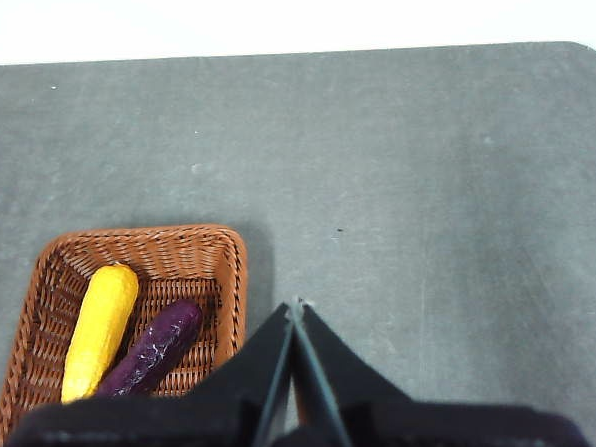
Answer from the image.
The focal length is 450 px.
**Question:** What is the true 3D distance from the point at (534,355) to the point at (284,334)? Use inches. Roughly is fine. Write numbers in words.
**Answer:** sixteen inches

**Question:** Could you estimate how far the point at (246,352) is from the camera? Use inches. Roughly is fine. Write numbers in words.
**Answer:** four inches

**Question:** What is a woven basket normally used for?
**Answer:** It is used for holding or carrying things.

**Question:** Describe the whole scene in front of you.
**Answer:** A large grey surface fills most of the view, with a bright white area beyond its far edge. On the left sits a brown woven basket with a long yellow object and a dark purple, shiny object inside. Part of your dark gripper reaches in from the bottom.

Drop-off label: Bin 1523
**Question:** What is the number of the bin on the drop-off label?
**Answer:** The bin number is 1523.

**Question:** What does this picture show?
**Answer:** It shows a brown woven basket holding a yellow item and a dark purple one, on a grey surface with your dark gripper in the foreground.

